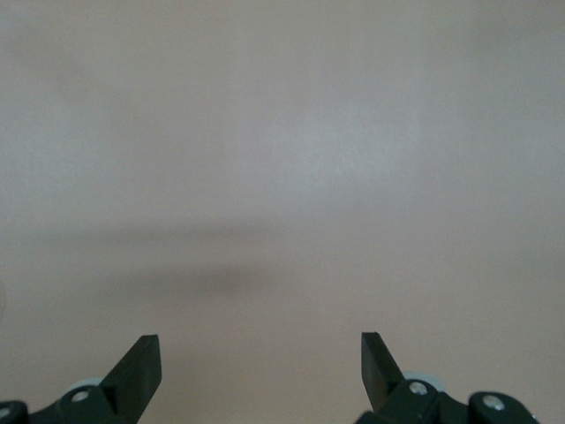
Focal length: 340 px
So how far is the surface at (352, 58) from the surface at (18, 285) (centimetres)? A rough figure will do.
Around 71 cm.
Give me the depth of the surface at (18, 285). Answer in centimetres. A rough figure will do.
I'd say 60 cm.
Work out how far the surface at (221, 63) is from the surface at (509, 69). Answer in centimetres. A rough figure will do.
It comes to 49 cm.
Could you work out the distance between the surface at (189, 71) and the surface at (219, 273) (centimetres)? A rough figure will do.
That's roughly 35 cm.
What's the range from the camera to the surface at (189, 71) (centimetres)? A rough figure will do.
Roughly 57 cm.
